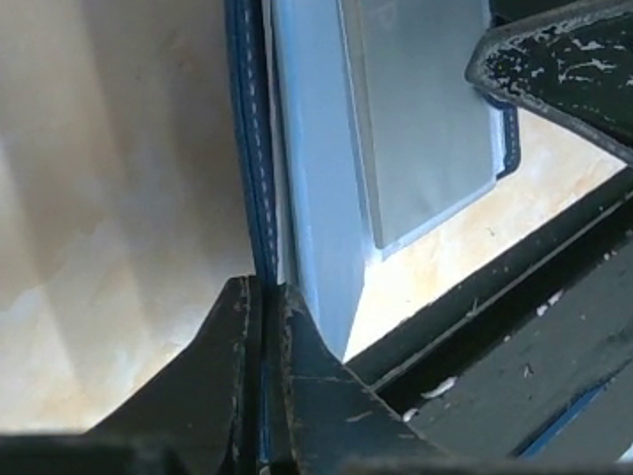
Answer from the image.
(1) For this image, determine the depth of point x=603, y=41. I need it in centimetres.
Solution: Approximately 17.1 centimetres.
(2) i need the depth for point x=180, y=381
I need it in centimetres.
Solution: 9.4 centimetres, roughly.
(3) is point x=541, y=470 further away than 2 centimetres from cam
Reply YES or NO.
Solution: YES
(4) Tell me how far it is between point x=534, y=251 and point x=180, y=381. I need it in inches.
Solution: Looks like 9.0 inches.
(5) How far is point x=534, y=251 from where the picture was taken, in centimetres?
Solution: It's about 30.0 centimetres away.
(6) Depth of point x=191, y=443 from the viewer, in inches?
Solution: 2.9 inches.
